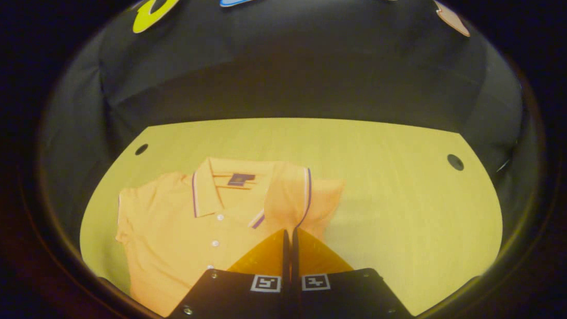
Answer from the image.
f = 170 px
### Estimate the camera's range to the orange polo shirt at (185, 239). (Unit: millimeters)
181 millimeters

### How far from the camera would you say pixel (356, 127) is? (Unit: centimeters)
36.8 centimeters

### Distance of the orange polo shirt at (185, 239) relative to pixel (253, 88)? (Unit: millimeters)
373 millimeters

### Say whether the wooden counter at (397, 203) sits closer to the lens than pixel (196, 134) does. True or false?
True

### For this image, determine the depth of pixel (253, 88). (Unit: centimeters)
35.8 centimeters

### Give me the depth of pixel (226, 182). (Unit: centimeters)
26.4 centimeters

